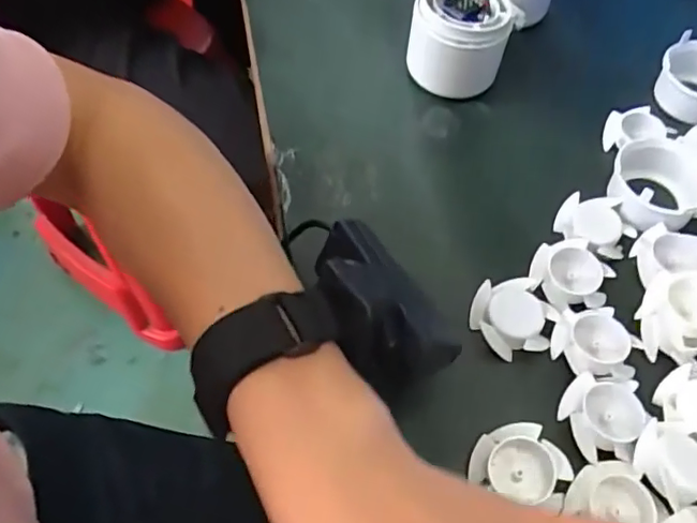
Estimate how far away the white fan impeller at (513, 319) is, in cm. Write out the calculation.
Opposite edges: (509, 280), (509, 362)
Physical span ≈ 4.0 cm
Span in pixels = 362 - 280 = 82 px
Focal length ≈ 620 px
Distance = focal length × physical span / span in pixels = 620 × 4.0 / 82 = 30.2 cm
